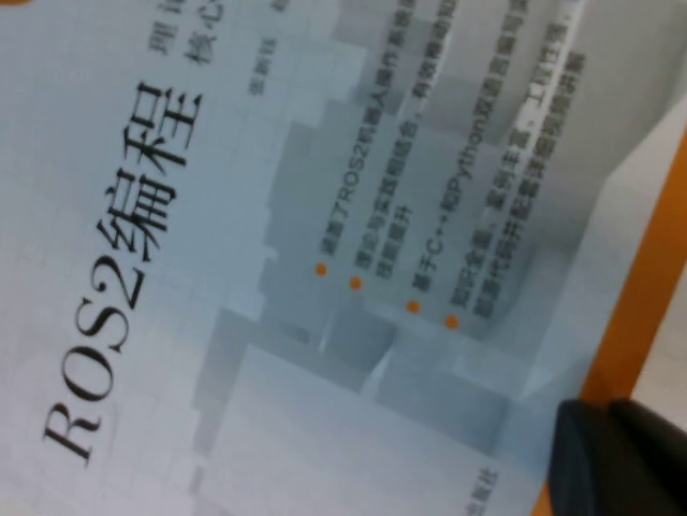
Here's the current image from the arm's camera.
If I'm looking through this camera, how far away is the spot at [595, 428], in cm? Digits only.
9.6
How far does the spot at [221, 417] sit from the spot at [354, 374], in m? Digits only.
0.031
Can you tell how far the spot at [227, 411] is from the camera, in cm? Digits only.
13.6
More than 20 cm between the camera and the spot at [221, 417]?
no
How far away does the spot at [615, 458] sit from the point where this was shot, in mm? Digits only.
89
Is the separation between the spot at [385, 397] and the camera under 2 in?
no
